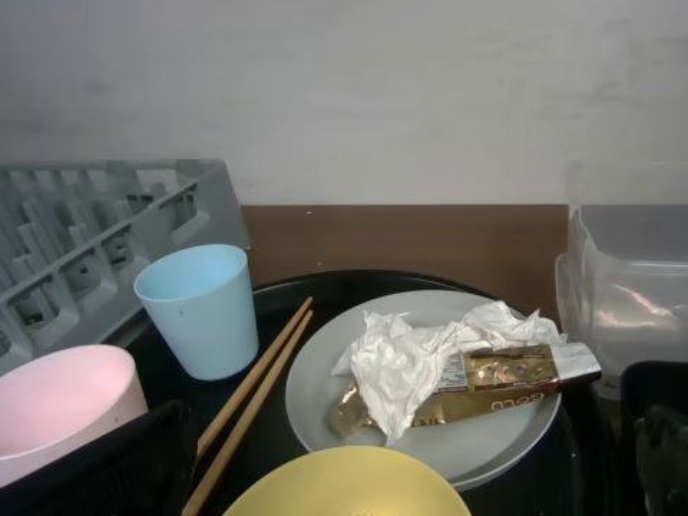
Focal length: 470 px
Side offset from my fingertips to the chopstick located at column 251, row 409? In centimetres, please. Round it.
11 cm left.
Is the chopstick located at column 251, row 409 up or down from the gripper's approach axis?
Down.
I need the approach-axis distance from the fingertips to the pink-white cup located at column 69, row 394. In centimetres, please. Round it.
About 13 cm.
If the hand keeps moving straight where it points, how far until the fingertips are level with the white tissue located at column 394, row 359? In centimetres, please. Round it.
About 18 cm.
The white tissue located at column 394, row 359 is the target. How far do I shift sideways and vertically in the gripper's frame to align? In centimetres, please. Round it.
1 cm left, then 12 cm down.
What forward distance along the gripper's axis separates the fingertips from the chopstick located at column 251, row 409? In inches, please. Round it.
About 7 in.
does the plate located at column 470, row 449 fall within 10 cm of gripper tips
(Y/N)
N.
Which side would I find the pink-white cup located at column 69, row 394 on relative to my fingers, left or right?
Left.
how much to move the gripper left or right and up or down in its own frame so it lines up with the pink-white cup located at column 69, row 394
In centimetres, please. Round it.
20 cm left, then 11 cm down.
